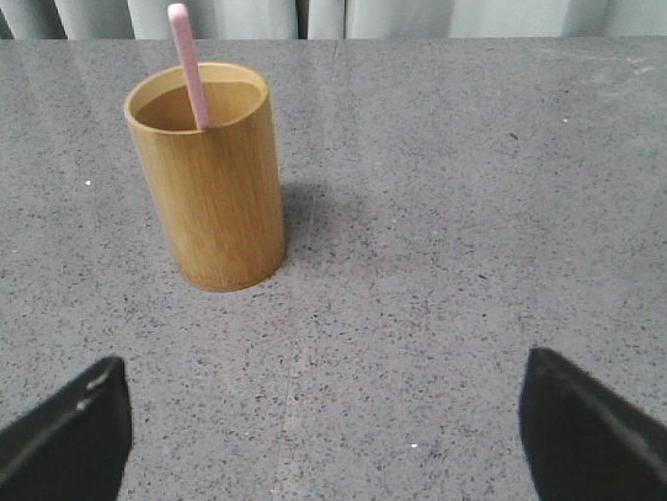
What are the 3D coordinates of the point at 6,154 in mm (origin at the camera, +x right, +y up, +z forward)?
(-290, 85, 536)

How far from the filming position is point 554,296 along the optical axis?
1.315ft

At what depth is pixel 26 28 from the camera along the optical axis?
70.0 cm

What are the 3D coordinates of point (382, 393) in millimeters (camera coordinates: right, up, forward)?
(28, -82, 353)

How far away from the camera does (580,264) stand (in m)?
0.421

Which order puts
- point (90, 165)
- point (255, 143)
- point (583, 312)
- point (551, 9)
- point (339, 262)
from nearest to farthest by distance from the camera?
point (255, 143) < point (583, 312) < point (339, 262) < point (90, 165) < point (551, 9)

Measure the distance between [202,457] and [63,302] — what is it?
6.22 inches

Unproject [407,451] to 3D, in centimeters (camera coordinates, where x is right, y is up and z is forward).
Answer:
(4.0, -10.7, 32.8)

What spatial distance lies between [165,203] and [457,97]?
1.087ft

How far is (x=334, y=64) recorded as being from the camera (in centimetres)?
63.4

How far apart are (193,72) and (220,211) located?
0.330 feet

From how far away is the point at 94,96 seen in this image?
0.602 m

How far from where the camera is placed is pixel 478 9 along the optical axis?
67.9 centimetres

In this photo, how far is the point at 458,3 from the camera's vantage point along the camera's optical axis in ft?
2.242

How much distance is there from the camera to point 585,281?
16.13 inches

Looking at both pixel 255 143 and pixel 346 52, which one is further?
pixel 346 52

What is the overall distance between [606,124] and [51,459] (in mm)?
552

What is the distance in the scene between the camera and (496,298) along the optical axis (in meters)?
0.401

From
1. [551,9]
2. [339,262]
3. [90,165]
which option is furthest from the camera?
[551,9]

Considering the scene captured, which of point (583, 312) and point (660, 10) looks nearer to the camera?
point (583, 312)

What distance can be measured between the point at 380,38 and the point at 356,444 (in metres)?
0.483

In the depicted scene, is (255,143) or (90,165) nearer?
(255,143)

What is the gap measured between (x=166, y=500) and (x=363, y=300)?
16.6 centimetres
